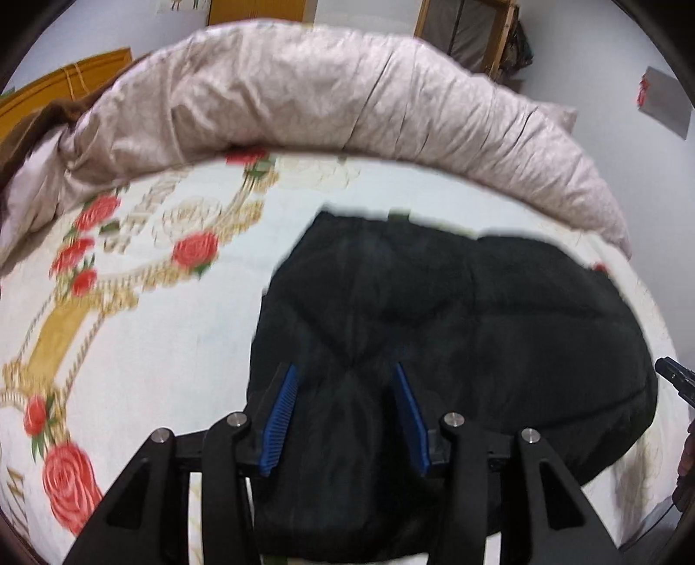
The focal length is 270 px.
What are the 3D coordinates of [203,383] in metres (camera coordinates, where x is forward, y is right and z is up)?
(0.186, -0.113, -0.068)

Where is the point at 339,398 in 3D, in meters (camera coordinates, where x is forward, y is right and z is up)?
(0.115, -0.002, -0.045)

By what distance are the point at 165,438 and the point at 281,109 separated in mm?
508

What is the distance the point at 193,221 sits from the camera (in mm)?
309

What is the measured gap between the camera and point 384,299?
0.475 ft

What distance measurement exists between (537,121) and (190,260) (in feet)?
2.616

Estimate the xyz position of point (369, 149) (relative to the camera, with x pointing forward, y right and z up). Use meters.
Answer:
(0.501, 0.055, 0.318)

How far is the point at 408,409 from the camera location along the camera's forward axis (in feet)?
0.277

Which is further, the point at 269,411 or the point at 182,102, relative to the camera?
the point at 182,102

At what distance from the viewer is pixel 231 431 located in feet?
0.219

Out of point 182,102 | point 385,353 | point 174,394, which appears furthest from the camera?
point 182,102

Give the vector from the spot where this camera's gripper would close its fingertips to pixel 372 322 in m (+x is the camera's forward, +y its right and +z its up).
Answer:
(0.007, 0.015, 0.023)

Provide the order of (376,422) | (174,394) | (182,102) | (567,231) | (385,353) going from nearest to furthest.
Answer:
(376,422), (385,353), (174,394), (182,102), (567,231)

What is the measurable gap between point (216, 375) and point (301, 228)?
8.03 inches

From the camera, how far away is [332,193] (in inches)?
15.22

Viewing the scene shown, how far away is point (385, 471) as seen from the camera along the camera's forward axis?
0.094 m

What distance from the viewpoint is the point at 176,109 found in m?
0.320

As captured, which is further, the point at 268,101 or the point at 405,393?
the point at 268,101

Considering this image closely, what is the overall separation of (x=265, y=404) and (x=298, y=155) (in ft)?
1.665

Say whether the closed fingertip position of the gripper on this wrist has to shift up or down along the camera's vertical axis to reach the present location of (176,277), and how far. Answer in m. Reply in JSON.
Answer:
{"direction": "up", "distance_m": 0.058}

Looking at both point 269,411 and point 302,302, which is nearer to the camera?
point 269,411

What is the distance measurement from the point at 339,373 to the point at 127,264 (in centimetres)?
30.1

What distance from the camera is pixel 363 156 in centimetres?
51.6

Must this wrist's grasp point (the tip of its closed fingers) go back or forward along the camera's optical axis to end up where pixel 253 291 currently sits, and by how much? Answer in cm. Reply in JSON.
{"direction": "forward", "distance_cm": 12.1}

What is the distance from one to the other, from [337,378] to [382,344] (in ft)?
0.094

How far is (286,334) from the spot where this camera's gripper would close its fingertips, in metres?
0.034

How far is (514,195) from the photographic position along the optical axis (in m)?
0.516
